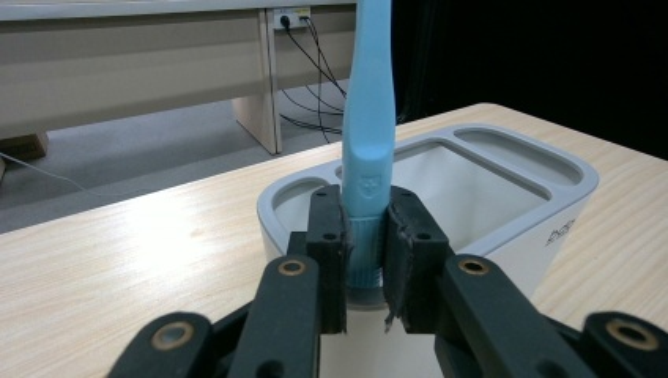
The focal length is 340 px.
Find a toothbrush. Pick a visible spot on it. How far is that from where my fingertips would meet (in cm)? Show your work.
Where the fingertips would meet: pixel (365, 208), depth ≈ 11.2 cm
Toothbrush: pixel (366, 142), depth ≈ 8.4 cm
Ahead = object depth - fingertip depth = 8.4 - 11.2 = -2.8 cm
Right of the fingertips ≈ -0.2 cm
Down from the fingertips ≈ -1.8 cm
Straight-line distance = √(ahead² + right² + down²) = √((-2.8)² + (-0.2)² + (-1.8)²) = 3.3 cm
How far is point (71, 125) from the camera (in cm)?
123.1
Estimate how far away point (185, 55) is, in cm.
128.6
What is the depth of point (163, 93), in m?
1.323
